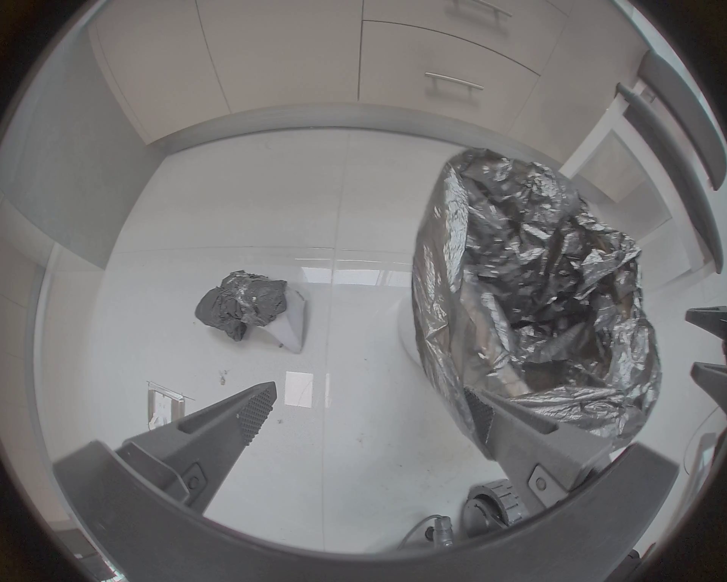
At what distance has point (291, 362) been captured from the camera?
30.7 cm

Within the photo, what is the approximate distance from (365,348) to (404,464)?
0.711 feet

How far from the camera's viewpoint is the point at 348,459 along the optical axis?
261 millimetres

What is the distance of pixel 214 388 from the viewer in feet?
0.921

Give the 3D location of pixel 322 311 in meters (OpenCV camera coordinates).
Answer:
(-0.071, 0.035, 0.337)

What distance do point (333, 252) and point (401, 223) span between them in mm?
160

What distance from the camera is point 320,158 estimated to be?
45.7 centimetres

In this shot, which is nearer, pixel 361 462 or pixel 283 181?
pixel 361 462

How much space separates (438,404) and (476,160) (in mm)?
348

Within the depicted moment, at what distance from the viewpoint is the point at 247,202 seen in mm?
403

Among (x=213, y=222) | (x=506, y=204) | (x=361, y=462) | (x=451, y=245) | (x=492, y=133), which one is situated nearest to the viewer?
(x=451, y=245)

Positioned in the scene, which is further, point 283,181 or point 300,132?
point 300,132

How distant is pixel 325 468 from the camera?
0.253 metres

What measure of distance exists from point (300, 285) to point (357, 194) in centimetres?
24.5

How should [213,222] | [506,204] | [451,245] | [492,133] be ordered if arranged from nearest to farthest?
1. [451,245]
2. [506,204]
3. [213,222]
4. [492,133]

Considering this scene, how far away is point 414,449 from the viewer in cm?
27.0

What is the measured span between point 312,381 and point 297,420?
0.234ft

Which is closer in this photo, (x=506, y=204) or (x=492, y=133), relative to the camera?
(x=506, y=204)

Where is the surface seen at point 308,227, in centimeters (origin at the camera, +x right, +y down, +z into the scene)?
(-11.4, -13.1, 38.7)

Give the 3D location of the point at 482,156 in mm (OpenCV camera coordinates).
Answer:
(94, -107, 122)

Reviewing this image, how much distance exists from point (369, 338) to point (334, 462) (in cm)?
22.2

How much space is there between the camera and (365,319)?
336mm

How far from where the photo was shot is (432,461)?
0.263 metres
